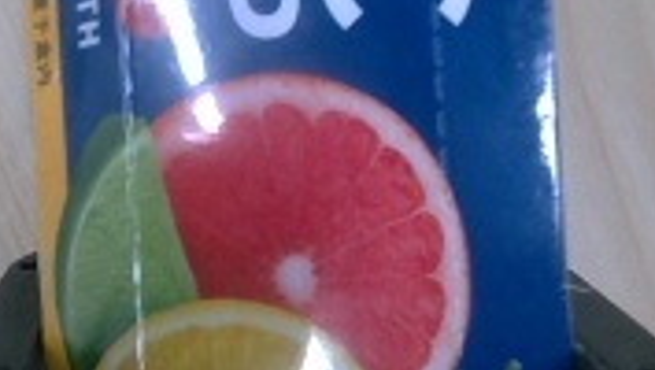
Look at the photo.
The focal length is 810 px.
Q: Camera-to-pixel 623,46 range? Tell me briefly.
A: Estimated at 13.6 centimetres.
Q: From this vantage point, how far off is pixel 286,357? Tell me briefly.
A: 7.2 centimetres, roughly.
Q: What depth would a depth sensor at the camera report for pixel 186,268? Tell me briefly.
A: Maybe 7.2 centimetres.
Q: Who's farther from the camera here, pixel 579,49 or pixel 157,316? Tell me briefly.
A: Pixel 579,49 is further away.
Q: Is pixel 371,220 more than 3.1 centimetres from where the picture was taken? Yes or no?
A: Yes
